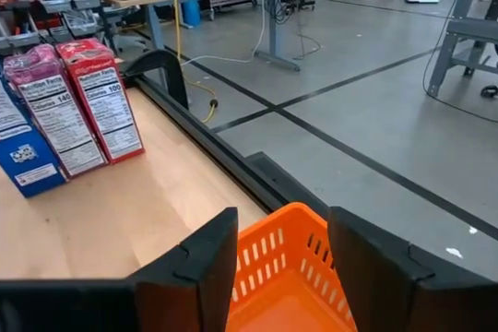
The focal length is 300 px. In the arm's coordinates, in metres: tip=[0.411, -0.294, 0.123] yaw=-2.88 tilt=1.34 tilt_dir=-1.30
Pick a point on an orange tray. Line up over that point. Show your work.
Orange tray: at (284, 276)
Spot straight below the gripper: below the image
Error right in the image ≈ 0.006 m
Error up in the image ≈ 0.055 m
Image right, in the arm's axes = (cos(yaw), sin(yaw)) = (cos(-2.88), sin(-2.88)) = (-0.966, -0.259)
Image up, in the arm's axes = (-sin(yaw), cos(yaw)) = (0.259, -0.966)
Move = error right * image right + error up * image up = 0.006 * (-0.966, -0.259) + 0.055 * (0.259, -0.966) = (0.008, -0.055) m
New position = tip + move = (0.411, -0.294) + (0.008, -0.055) = (0.419, -0.349) m
Length of the move = sqrt(0.008^2 + (-0.055)^2) = 0.056 m
Lined up before the move (within 0.02 m)? 0.056 >= 0.02, so no
